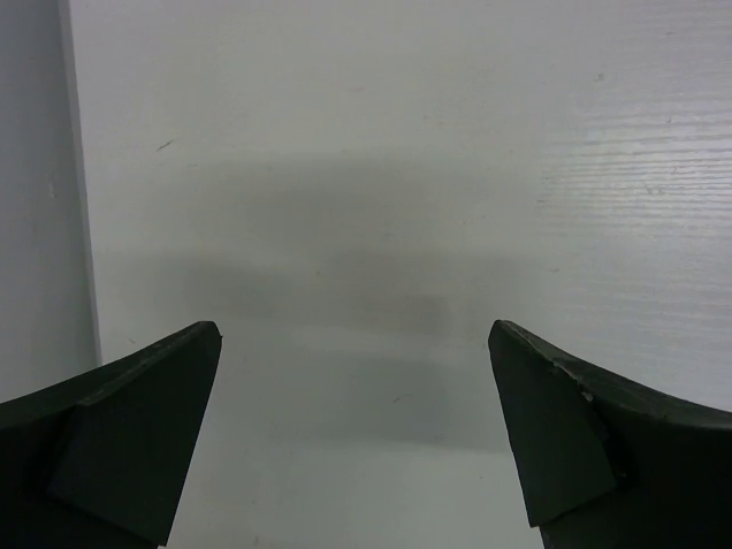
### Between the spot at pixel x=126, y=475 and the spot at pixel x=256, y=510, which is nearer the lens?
The closer one is the spot at pixel x=126, y=475.

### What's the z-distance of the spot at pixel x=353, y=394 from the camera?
About 20.7 cm from the camera.

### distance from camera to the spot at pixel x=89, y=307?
25.4 cm, roughly.

